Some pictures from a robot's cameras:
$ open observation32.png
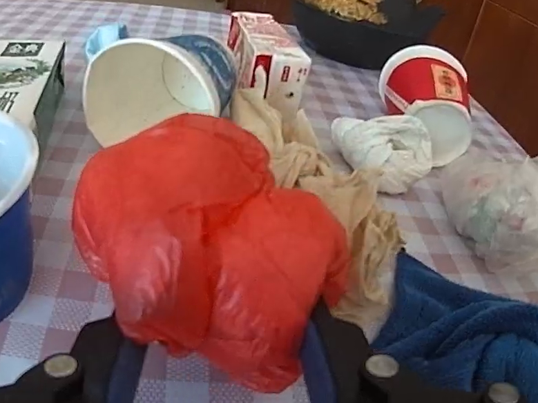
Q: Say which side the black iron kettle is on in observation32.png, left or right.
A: right
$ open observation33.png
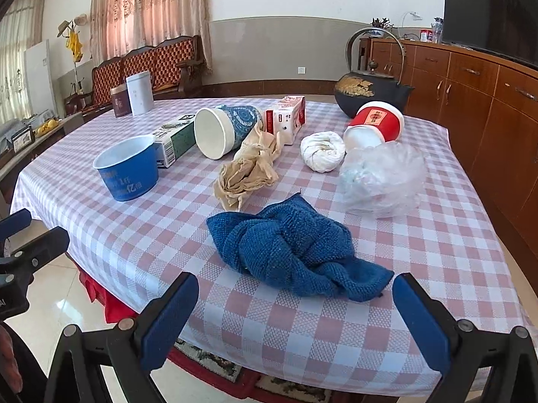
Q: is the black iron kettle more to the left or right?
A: right
